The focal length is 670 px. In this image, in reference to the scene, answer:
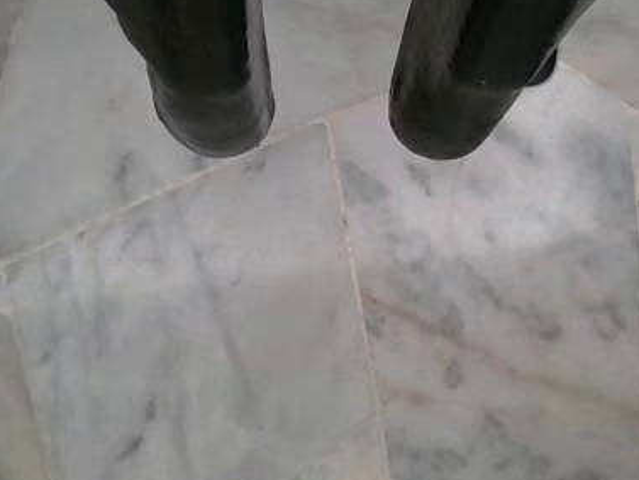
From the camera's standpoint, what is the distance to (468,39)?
66 millimetres

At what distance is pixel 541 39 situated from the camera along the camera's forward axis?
63 mm

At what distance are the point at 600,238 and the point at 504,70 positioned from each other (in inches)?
27.31

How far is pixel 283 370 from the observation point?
26.44 inches

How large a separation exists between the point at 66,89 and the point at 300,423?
0.387m

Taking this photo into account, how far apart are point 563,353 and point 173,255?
41.9cm

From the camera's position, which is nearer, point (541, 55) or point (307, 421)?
point (541, 55)

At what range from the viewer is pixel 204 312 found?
25.45 inches

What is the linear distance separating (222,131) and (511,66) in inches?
1.64

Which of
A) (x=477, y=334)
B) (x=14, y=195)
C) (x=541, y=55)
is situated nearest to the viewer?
(x=541, y=55)

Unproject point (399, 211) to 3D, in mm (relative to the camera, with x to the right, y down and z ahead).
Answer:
(78, -28, 658)

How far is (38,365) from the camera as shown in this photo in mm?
630

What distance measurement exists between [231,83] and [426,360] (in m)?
0.643

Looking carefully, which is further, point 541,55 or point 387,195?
point 387,195

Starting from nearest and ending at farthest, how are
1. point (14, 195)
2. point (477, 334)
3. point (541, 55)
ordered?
point (541, 55) → point (14, 195) → point (477, 334)

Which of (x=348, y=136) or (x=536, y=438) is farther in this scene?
(x=536, y=438)

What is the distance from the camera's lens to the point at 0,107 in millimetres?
577

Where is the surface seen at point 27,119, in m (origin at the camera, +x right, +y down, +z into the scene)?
(-0.255, -0.105, 0.583)

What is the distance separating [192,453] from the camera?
673 millimetres

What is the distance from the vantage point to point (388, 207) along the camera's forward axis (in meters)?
0.656

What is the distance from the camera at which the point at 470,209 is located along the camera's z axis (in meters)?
0.671

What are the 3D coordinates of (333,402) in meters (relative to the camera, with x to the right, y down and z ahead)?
(0.014, 0.161, 0.687)

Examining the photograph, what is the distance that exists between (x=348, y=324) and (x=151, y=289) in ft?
0.630
